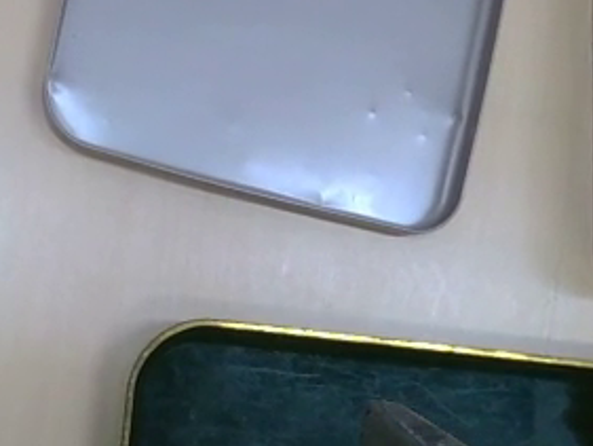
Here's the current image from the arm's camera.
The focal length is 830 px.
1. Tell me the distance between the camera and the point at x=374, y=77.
14.8 in.
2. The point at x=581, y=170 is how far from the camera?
16.2 in.
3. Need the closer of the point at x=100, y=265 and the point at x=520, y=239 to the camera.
The point at x=100, y=265.
